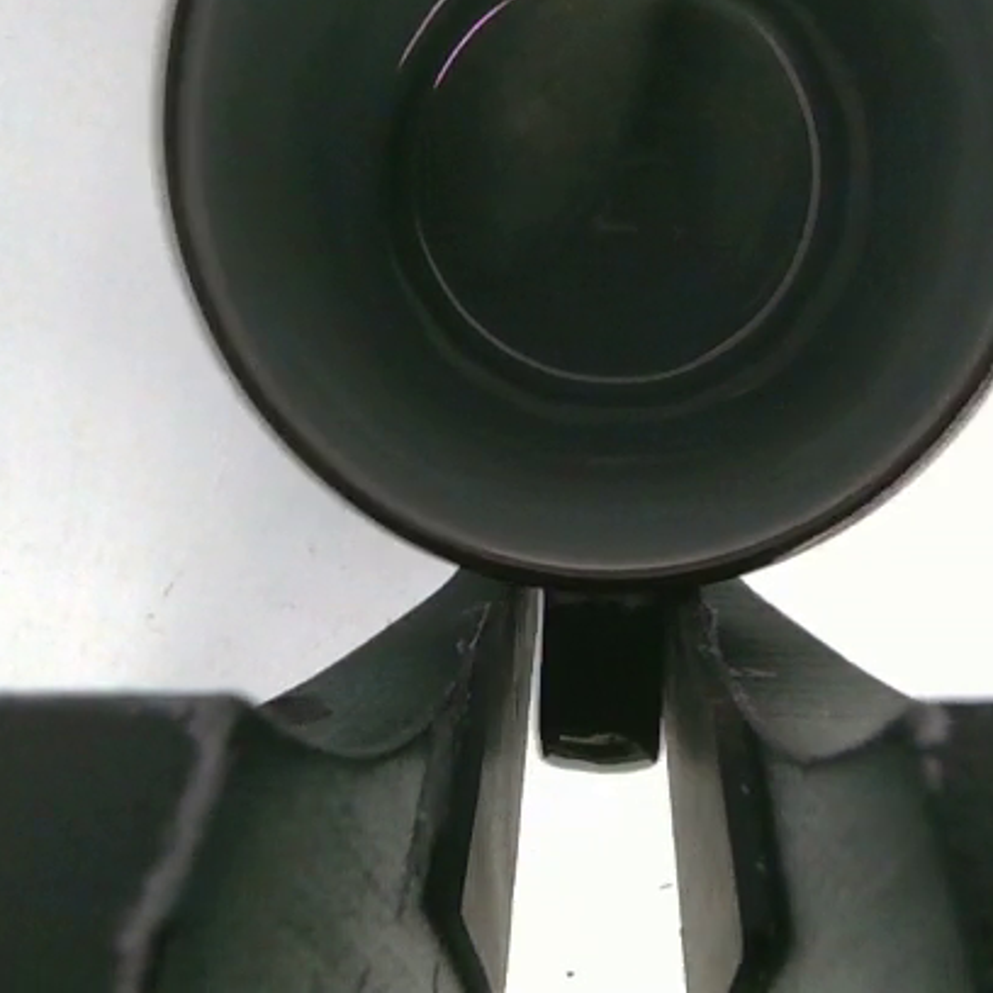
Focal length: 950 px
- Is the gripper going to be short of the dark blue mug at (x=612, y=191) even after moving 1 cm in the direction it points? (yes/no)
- Yes.
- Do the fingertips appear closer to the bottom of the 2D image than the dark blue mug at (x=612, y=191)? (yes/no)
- Yes.
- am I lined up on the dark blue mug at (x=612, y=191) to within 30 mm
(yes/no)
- No.
